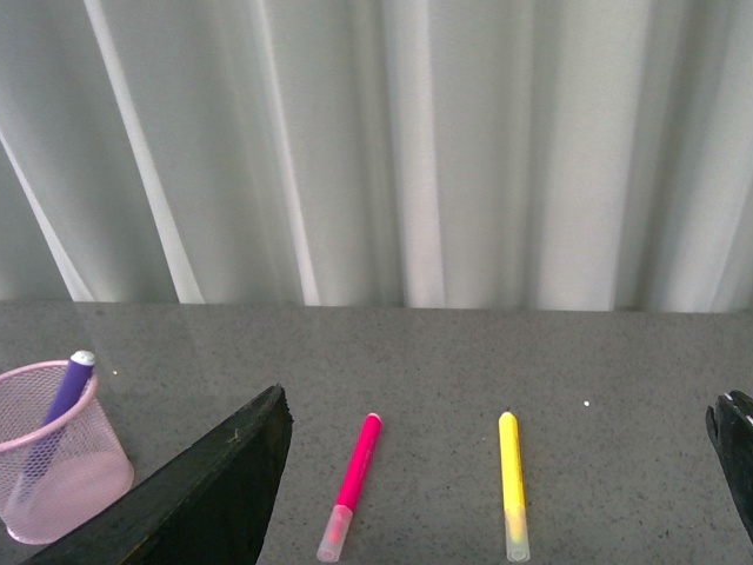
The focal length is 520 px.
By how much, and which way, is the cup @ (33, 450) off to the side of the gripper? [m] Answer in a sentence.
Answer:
The arm's lateral step to align the jaws with the cup @ (33, 450) is 0.284 m left.
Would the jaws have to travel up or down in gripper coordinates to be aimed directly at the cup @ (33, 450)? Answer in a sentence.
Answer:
In the gripper's frame, pointing straight at the cup @ (33, 450) requires the gripper to move down.
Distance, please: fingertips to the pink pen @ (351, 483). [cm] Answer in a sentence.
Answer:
The pink pen @ (351, 483) sits 34.1 cm from the gripper's fingertips.
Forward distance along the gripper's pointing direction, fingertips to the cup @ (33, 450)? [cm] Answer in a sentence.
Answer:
Along the gripper's pointing direction, the cup @ (33, 450) lies ahead of the fingertips by 16.2 cm.
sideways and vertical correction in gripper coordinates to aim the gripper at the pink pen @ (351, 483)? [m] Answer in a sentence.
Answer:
In the gripper's own frame, pointing the fingers straight at the pink pen @ (351, 483) calls for a shift of 0.088 m left and 0.265 m down.
